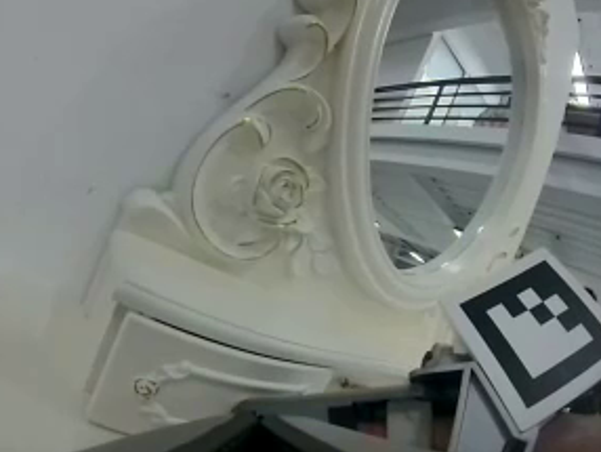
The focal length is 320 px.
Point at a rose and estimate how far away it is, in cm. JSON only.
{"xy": [282, 183], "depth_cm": 29.3}
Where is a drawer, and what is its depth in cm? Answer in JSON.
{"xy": [160, 377], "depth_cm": 18.9}
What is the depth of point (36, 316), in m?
0.27
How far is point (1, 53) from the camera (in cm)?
19.4
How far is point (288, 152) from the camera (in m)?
0.30
